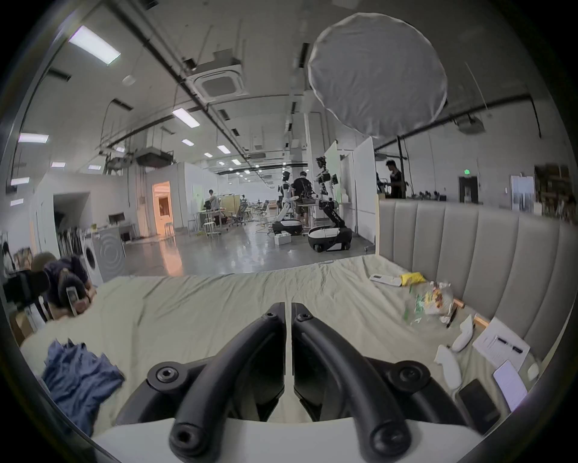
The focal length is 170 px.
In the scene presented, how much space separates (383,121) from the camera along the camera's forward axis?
81.8 centimetres

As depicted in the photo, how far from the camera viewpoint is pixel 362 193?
2.92 metres

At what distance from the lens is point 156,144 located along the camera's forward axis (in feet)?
16.44

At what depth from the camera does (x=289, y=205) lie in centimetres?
404.4

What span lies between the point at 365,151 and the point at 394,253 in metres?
2.31

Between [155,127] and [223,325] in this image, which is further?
[155,127]

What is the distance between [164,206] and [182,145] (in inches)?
109.90

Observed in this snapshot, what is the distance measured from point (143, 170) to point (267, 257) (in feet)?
24.25

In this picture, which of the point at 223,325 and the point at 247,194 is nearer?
the point at 223,325

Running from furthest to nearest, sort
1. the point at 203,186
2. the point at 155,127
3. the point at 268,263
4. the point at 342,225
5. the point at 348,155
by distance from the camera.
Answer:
the point at 203,186 > the point at 155,127 > the point at 348,155 > the point at 342,225 > the point at 268,263

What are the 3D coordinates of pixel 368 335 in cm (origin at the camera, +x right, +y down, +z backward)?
(22.6, 29.5, -39.4)

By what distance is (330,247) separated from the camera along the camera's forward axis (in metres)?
2.64

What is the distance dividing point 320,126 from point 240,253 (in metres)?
5.24

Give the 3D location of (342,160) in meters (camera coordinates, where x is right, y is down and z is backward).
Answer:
(1.316, -1.749, -3.837)

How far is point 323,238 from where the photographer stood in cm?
258.2

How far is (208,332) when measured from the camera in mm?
458

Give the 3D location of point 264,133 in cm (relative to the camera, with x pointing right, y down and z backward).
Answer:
(-109.3, -443.5, -682.8)

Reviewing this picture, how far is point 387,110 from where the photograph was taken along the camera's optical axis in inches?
29.28

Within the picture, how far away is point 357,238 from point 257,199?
15.958 ft

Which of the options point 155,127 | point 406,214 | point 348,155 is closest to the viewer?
point 406,214

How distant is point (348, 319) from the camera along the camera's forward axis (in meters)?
0.48

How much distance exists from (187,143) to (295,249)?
6.73 m

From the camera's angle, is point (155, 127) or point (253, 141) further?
point (253, 141)
